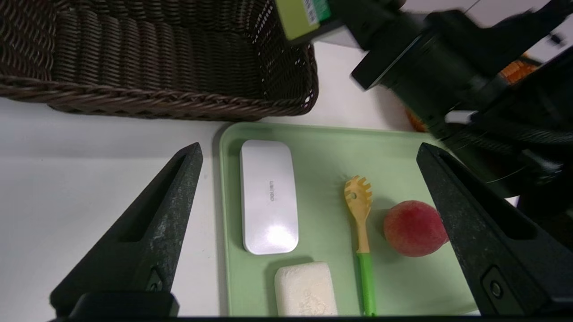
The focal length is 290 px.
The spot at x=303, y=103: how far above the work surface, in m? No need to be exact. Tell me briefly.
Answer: Relative to the work surface, the height of the spot at x=303, y=103 is 0.10m.
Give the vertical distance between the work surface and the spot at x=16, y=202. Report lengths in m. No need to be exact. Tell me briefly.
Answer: Relative to the work surface, the height of the spot at x=16, y=202 is 0.00m.
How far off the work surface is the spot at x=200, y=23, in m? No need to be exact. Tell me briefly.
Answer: Measured up from the work surface, the spot at x=200, y=23 is at 0.02m.
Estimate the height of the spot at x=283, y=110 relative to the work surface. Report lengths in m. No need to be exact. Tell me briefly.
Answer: Relative to the work surface, the height of the spot at x=283, y=110 is 0.10m.
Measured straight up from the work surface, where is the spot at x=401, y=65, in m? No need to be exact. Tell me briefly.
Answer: Relative to the work surface, the height of the spot at x=401, y=65 is 0.21m.
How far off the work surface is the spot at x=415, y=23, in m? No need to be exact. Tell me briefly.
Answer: Relative to the work surface, the height of the spot at x=415, y=23 is 0.23m.
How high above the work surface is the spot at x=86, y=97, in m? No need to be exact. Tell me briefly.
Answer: Relative to the work surface, the height of the spot at x=86, y=97 is 0.10m.
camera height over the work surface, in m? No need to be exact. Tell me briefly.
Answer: The camera is 0.33m above the work surface.
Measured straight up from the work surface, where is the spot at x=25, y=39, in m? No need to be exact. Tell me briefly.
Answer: Relative to the work surface, the height of the spot at x=25, y=39 is 0.05m.
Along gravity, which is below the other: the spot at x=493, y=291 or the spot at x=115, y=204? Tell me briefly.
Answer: Of the spot at x=493, y=291 and the spot at x=115, y=204, the spot at x=115, y=204 is lower.
